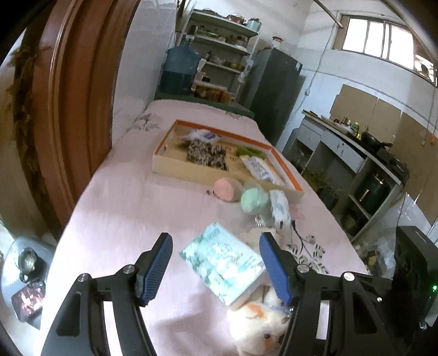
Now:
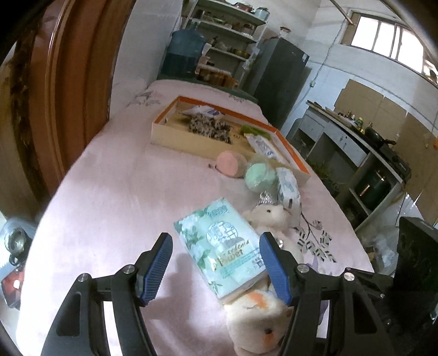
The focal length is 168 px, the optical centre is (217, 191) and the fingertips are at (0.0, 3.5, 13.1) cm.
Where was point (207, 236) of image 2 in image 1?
[207, 257]
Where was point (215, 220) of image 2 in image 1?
[212, 243]
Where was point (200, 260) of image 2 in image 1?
[206, 278]
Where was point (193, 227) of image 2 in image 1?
[194, 253]
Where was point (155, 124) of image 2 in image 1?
[156, 155]
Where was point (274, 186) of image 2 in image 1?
[268, 209]
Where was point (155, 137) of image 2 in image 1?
[156, 166]
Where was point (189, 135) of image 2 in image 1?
[187, 164]
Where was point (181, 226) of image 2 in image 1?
[185, 254]
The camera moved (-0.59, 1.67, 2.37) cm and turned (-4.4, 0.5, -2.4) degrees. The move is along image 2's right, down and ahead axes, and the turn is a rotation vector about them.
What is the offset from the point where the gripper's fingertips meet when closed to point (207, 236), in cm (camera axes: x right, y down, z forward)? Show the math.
In image 1: (207, 257)
Lens distortion: small
Corrected for the turn = (207, 257) rotated by (4.4, -0.5, 2.4) degrees = (203, 242)
Shift in y = 242 − 236 = 6 px, too small to triangulate
Depth by eye ≈ 12.5 cm
Right of the camera = (x − centre x) × depth / focal length = (207 − 217) × 12.5 / 168 = -0.7 cm
Down from the camera = (y − centre y) × depth / focal length = (236 − 191) × 12.5 / 168 = 3.3 cm
From the fingertips = (right, down, depth) − fingertips = (-0.7, 3.3, 12.5) − (0.0, 3.5, 13.1) = (-0.7, -0.2, -0.6) cm
Would the fingertips close on that exact spot? yes
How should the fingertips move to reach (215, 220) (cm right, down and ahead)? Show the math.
In image 1: (212, 243)
Lens distortion: too large to triangulate
Depth by eye ≈ 13.3 cm
Right of the camera = (x − centre x) × depth / focal length = (215 − 217) × 13.3 / 168 = -0.2 cm
Down from the camera = (y − centre y) × depth / focal length = (220 − 191) × 13.3 / 168 = 2.3 cm
From the fingertips = (right, down, depth) − fingertips = (-0.2, 2.3, 13.3) − (0.0, 3.5, 13.1) = (-0.2, -1.2, 0.2) cm
Would the fingertips close on that exact spot? maybe
